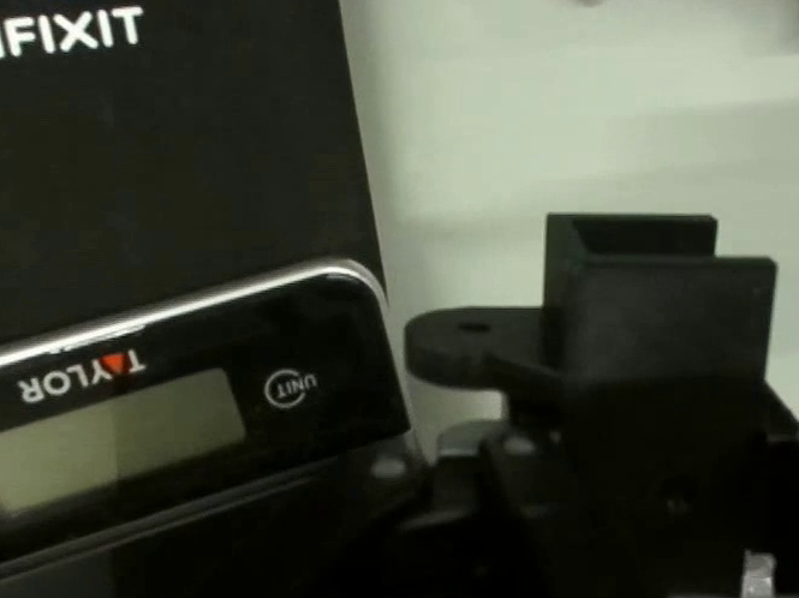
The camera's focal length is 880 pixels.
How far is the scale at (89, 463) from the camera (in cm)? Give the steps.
Actual span ≈ 5.6 cm
Opposite edges: (53, 335), (114, 550)
Span in the image = √((114 − 53)² + (550 − 335)²) = 223 px
Distance = focal length × actual span ÷ span in the image = 880 × 5.6 ÷ 223 = 22.1 cm
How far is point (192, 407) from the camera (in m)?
0.22
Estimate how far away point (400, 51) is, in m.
0.24
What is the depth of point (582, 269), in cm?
13.5
